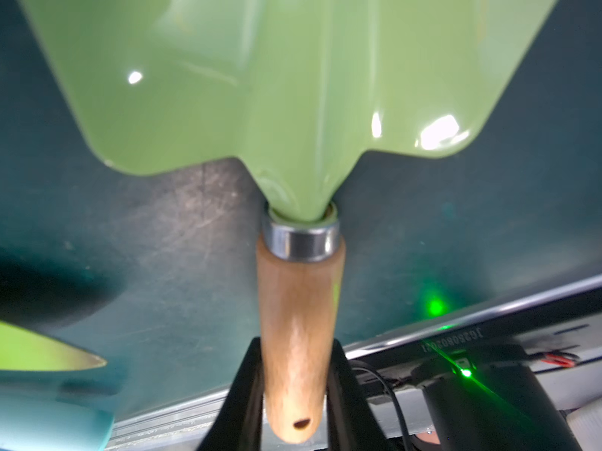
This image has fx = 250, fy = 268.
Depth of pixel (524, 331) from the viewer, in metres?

It's roughly 0.148m from the lens.

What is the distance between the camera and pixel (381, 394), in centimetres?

Close to 17.5cm.

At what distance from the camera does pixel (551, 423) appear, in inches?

Pixel (551, 423) sits about 6.1in away.

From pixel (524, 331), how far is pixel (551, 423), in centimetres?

Roughly 5.1cm in a straight line.

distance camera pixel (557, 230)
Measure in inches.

It's roughly 4.2in from the lens.

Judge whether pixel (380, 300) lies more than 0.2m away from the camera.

No

